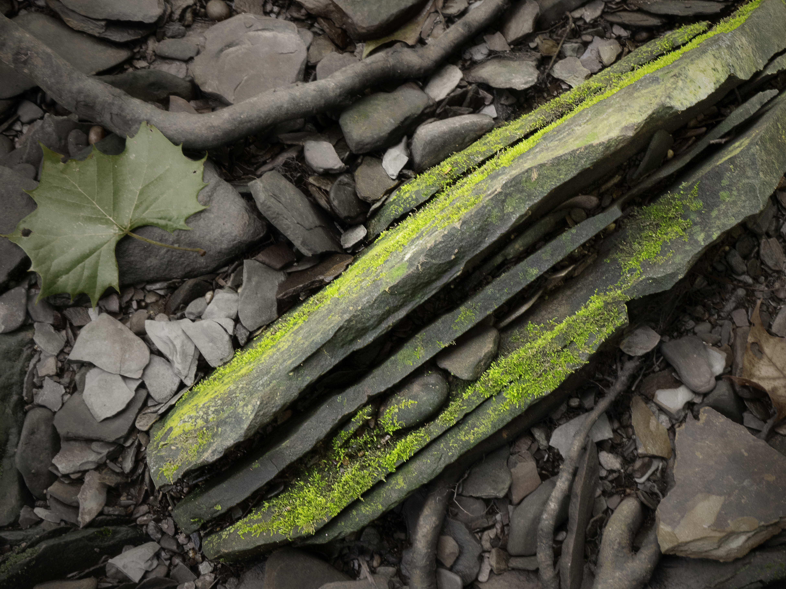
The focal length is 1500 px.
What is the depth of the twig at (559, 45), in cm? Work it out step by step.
Edge pixels: (572, 18), (545, 80)
Physical size ≈ 7.0 cm
Size in pixels = √((572 - 545)² + (80 - 18)²) = 68 px
Depth = focal length · physical size / size in pixels = 1500 · 7.0 / 68 = 154.4 cm
